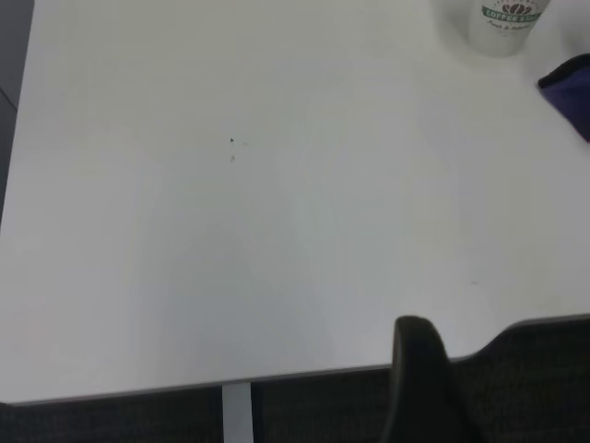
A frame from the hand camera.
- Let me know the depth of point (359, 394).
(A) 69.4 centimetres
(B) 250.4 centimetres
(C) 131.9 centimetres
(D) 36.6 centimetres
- C
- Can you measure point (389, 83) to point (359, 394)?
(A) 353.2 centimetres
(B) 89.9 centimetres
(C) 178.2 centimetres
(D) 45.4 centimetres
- B
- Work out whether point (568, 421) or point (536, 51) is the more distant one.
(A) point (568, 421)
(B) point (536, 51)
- A
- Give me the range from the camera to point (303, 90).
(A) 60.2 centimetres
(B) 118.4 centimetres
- A
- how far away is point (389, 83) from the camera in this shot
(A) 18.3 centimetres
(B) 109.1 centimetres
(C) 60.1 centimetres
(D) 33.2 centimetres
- C
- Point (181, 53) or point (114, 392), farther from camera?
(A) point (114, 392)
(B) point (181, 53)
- B
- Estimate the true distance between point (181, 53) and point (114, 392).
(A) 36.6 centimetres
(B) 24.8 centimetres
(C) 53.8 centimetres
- A
